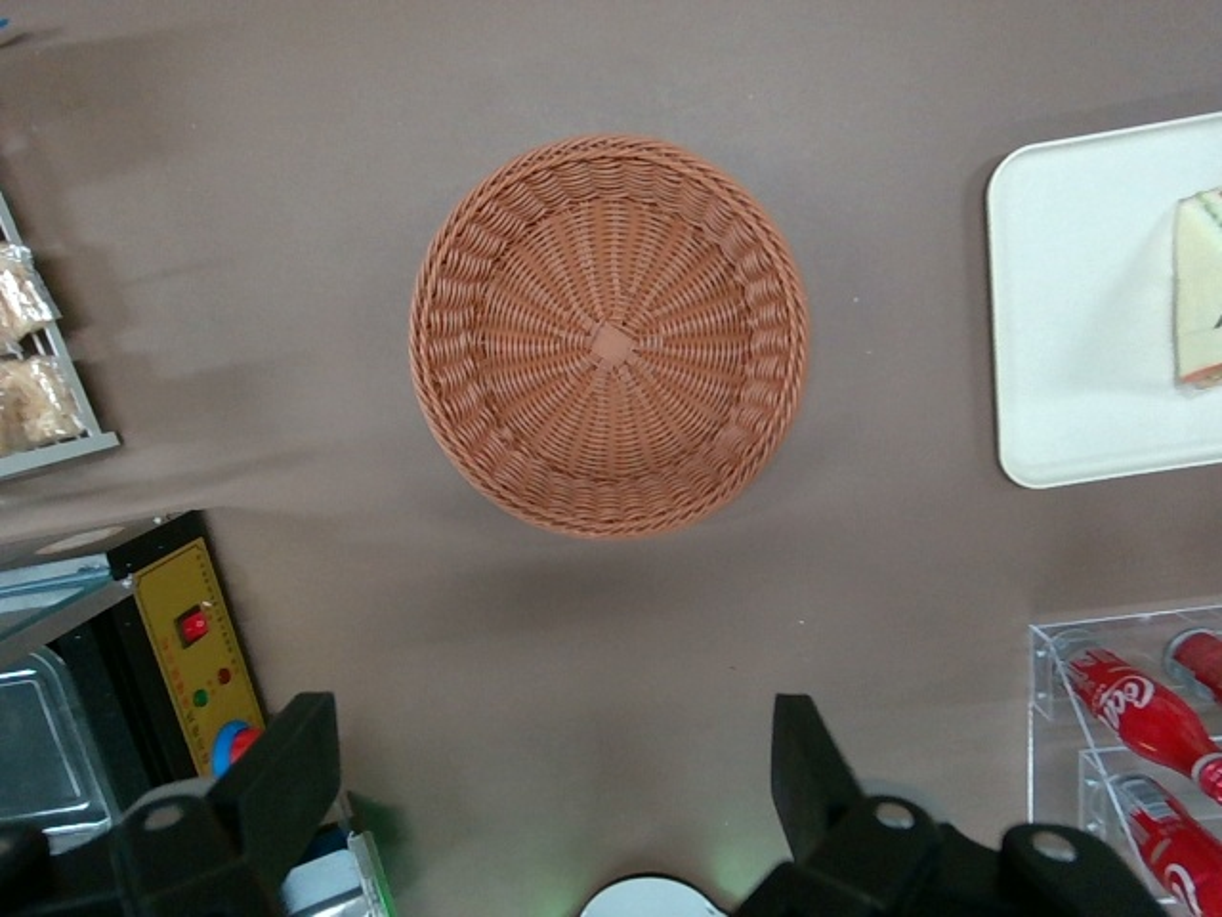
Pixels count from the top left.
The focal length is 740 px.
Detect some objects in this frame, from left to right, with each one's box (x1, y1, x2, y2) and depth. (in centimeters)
1. gray rack: [0, 193, 118, 481], 59.1 cm
2. packaged bread: [0, 355, 86, 447], 59.6 cm
3. packaged bread: [0, 361, 29, 457], 59.9 cm
4. clear plastic bin: [0, 650, 116, 852], 55.9 cm
5. white round object: [36, 525, 124, 556], 59.4 cm
6. round wicker basket: [411, 136, 808, 537], 57.9 cm
7. white tray: [987, 113, 1222, 487], 56.0 cm
8. clear plastic bin: [1029, 606, 1222, 915], 65.9 cm
9. red soda bottle: [1054, 632, 1222, 802], 52.8 cm
10. red soda bottle: [1109, 774, 1222, 917], 51.0 cm

